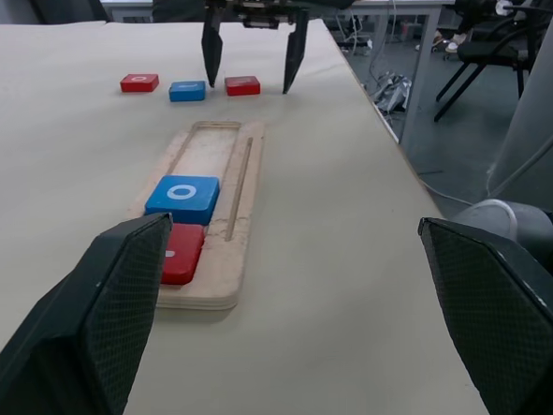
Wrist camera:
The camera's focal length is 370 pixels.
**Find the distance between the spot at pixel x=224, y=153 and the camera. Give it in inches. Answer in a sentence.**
The camera is separated from the spot at pixel x=224, y=153 by 9 inches.

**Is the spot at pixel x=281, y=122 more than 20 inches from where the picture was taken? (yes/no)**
no

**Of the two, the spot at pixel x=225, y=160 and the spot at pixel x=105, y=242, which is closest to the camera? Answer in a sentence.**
Between the spot at pixel x=225, y=160 and the spot at pixel x=105, y=242, the lens is nearest to the spot at pixel x=105, y=242.

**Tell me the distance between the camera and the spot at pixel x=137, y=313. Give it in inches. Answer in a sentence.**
Measured from the camera, the spot at pixel x=137, y=313 is 3 inches away.

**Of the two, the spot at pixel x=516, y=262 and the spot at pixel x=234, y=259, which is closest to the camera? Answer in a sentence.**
Depth-wise, of the spot at pixel x=516, y=262 and the spot at pixel x=234, y=259, the nearer is the spot at pixel x=516, y=262.

